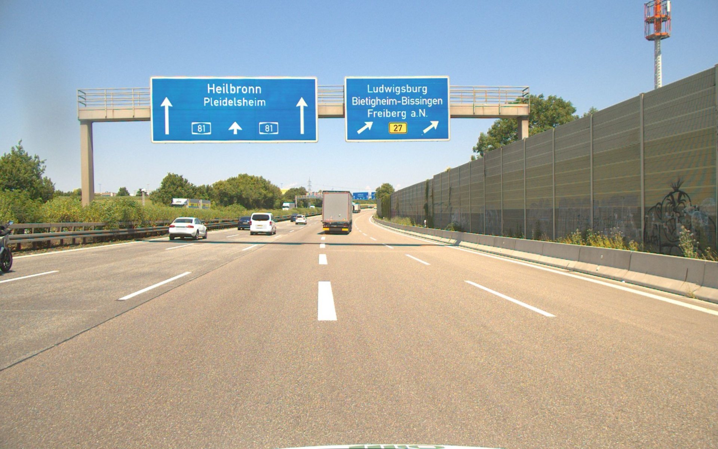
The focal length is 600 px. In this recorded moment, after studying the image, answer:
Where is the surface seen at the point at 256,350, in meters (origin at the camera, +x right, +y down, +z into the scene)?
(-1.29, 1.47, 7.17)

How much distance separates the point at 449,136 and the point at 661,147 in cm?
1650

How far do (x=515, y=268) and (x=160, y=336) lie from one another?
566 inches

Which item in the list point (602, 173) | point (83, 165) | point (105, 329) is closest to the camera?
point (105, 329)

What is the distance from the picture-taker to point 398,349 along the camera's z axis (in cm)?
723

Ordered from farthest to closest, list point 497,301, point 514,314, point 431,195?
1. point 431,195
2. point 497,301
3. point 514,314

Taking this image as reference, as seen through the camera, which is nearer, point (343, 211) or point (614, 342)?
point (614, 342)

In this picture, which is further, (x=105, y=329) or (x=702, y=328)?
(x=702, y=328)

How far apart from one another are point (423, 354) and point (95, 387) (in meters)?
3.46

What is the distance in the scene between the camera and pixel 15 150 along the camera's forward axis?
229 ft

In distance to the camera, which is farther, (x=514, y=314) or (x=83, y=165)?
(x=83, y=165)

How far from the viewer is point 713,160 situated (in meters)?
16.3

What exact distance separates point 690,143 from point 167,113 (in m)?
26.3

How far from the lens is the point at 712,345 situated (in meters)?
7.86

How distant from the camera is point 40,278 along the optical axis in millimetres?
14498

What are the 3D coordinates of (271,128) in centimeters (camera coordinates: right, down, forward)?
(-527, -494, 3399)

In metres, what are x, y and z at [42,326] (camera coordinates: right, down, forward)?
(-4.51, 1.41, 8.45)

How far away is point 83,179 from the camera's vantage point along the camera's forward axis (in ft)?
111

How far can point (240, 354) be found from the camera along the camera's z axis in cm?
691

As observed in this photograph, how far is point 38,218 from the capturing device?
26.4m

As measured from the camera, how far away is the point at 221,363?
21.1 feet

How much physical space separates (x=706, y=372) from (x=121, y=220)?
35365mm

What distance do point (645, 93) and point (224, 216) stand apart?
58063 mm
